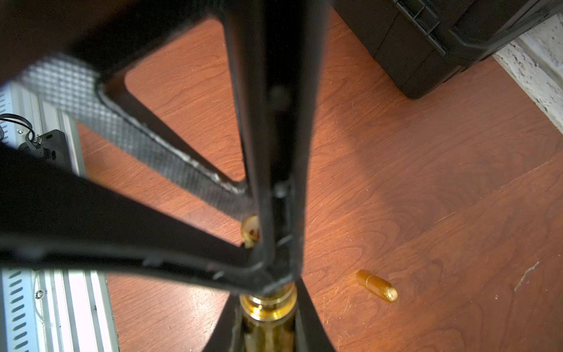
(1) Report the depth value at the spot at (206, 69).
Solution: Roughly 14.0in.
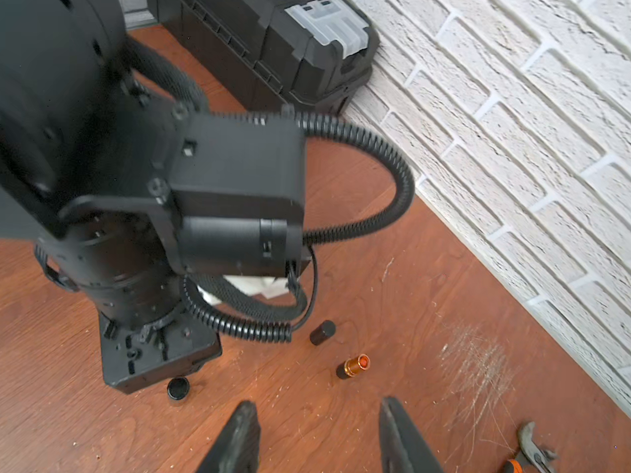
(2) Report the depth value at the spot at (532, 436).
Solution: Roughly 20.0in.
